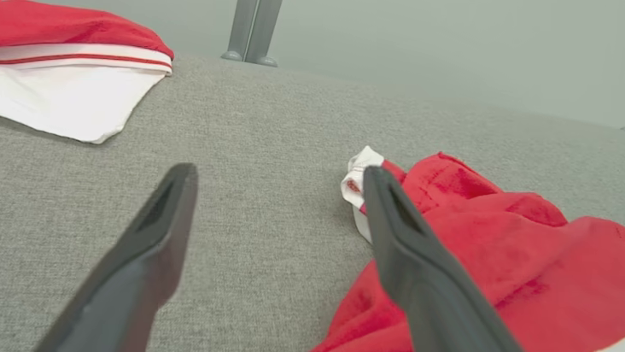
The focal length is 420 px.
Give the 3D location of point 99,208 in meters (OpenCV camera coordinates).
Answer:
(-0.117, 0.018, 0.220)

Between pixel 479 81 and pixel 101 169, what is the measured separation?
32.54 inches

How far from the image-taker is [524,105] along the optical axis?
96.6cm

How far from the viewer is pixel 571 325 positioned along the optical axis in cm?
20.1

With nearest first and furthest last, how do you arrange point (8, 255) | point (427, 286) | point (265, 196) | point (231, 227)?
point (427, 286)
point (8, 255)
point (231, 227)
point (265, 196)

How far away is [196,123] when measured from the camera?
304 millimetres

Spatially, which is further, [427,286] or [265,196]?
[265,196]

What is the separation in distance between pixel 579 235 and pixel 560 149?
26.8cm

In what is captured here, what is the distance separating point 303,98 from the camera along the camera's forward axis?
0.393m

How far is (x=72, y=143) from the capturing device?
0.815 feet

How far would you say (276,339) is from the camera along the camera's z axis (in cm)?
20.2

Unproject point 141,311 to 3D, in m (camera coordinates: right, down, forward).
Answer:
(-0.029, 0.023, 0.070)

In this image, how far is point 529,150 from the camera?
0.452 metres

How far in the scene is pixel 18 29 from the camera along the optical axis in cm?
27.2

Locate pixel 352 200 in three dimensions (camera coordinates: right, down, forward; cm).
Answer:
(2.4, 1.4, 25.7)

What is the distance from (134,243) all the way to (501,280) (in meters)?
0.170

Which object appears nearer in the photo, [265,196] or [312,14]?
[265,196]

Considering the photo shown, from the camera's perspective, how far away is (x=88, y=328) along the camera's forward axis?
6.1 cm

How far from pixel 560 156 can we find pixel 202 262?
411mm

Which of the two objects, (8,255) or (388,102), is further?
(388,102)

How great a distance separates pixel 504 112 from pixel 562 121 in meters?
0.092

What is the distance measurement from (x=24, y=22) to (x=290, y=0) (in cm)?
48.4

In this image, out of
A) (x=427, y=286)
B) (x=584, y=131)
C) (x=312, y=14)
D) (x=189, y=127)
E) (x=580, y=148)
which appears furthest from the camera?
(x=312, y=14)
